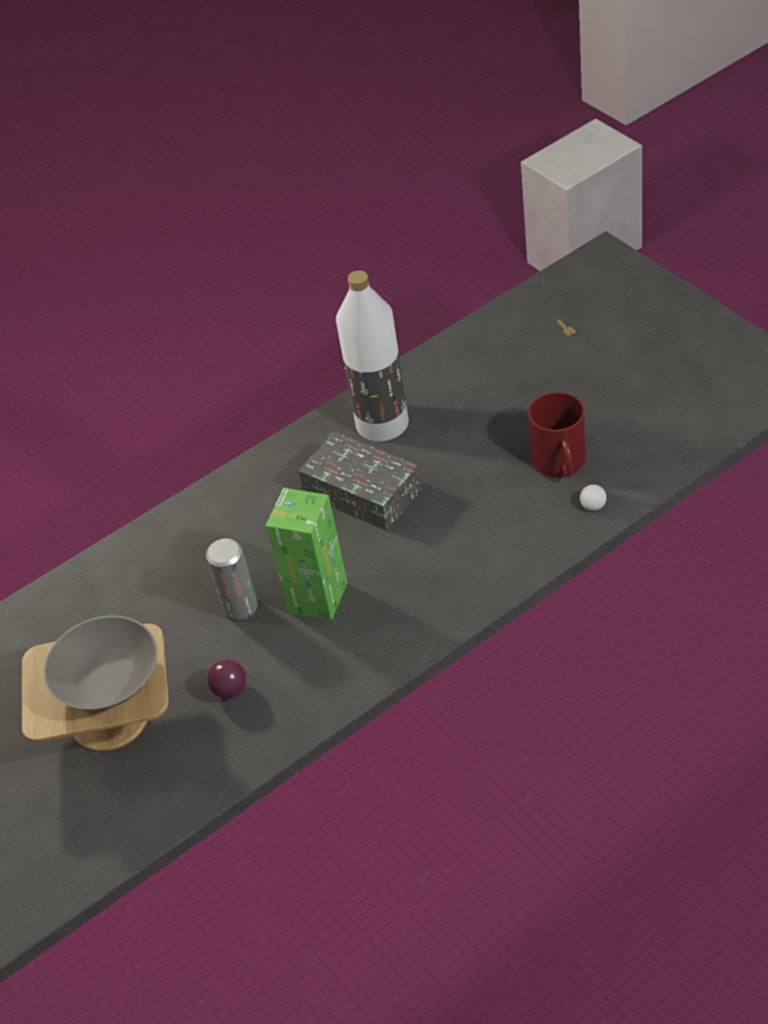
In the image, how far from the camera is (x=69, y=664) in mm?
2191

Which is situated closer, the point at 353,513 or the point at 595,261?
the point at 353,513

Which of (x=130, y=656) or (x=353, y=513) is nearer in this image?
(x=130, y=656)

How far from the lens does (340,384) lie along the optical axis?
3.88 metres

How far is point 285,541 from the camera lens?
2.21 meters

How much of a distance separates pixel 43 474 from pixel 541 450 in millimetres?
1729

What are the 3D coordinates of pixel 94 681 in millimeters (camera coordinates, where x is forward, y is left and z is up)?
(2179, 404, -237)

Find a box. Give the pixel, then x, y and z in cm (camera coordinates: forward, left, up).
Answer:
[361,480], at (243.0, 3.5, 4.9)

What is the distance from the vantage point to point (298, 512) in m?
2.21

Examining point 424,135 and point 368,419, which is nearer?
point 368,419

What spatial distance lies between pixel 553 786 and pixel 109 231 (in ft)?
7.26

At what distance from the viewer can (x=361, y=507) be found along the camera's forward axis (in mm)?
2428

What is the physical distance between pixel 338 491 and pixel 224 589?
0.858ft

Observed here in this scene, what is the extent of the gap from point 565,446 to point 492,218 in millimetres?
1990

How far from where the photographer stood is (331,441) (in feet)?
8.19

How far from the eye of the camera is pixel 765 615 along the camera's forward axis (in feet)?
10.66

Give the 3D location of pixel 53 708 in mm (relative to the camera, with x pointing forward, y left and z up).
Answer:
(2161, 458, -272)

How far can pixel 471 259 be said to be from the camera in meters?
4.14
